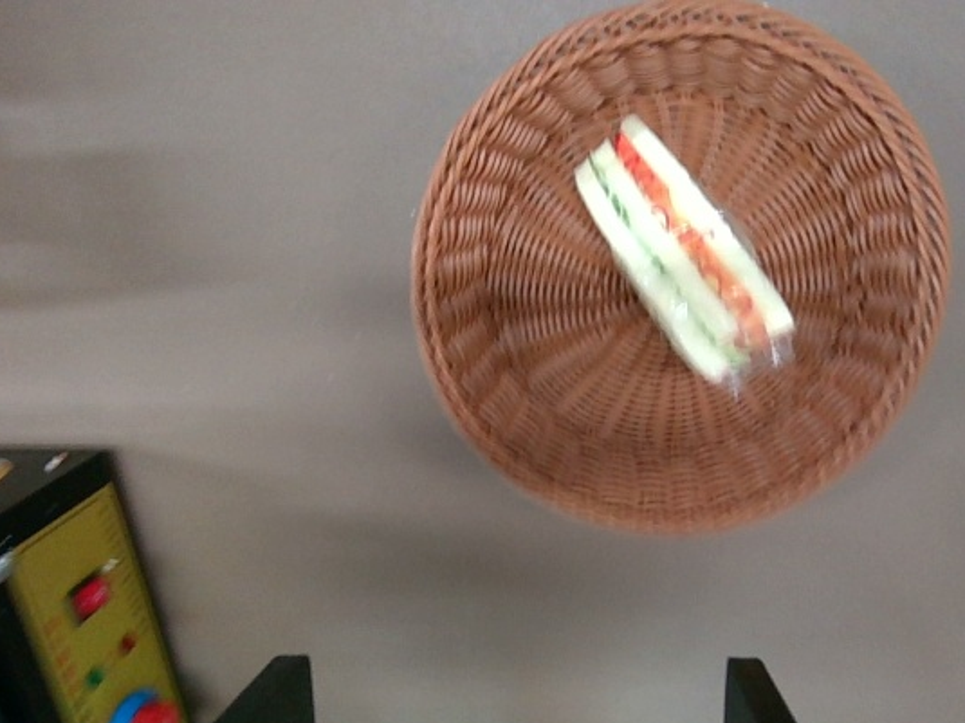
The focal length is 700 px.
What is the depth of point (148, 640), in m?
0.535
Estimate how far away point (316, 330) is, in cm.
45.8
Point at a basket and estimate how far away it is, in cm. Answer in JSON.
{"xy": [561, 379], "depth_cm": 45.1}
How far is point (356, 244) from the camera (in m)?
0.434
